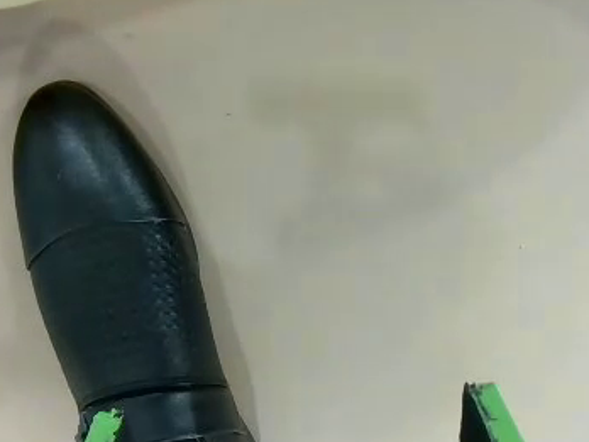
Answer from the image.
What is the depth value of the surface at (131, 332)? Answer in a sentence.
The camera's distance to the surface at (131, 332) comes out to 26.0 cm.
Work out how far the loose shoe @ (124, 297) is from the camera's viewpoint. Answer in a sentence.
In this image, the depth of the loose shoe @ (124, 297) is roughly 26.2 cm.
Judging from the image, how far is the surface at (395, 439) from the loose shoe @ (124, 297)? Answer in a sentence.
Taking depth into account, the surface at (395, 439) and the loose shoe @ (124, 297) are 21.3 cm apart.
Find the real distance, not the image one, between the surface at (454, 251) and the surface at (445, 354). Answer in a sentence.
Going straight from the surface at (454, 251) to the surface at (445, 354) covers 6.9 cm.
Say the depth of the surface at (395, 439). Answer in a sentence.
The z-distance from the camera to the surface at (395, 439) is 38.0 cm.
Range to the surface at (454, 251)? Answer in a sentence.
The distance between the lens and the surface at (454, 251) is 33.4 cm.
